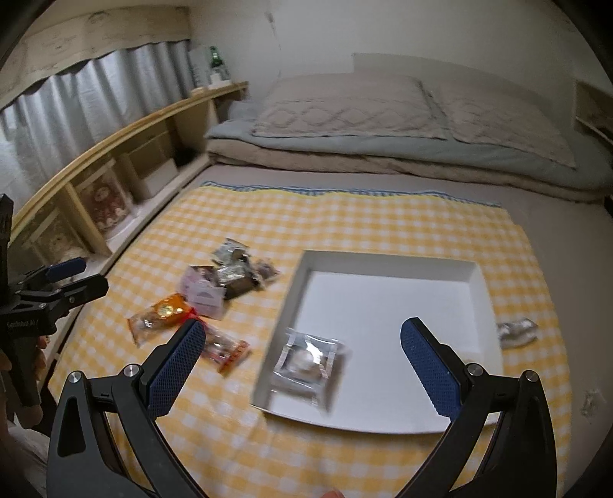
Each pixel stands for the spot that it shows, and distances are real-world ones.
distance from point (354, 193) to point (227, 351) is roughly 0.45 metres
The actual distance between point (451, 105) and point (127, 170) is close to 1.16 metres.
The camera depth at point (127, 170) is 0.58 metres.
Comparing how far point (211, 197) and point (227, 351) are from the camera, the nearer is point (227, 351).
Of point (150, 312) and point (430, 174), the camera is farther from point (430, 174).
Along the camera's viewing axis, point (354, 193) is 0.56 metres out.
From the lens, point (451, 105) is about 0.61 metres away.
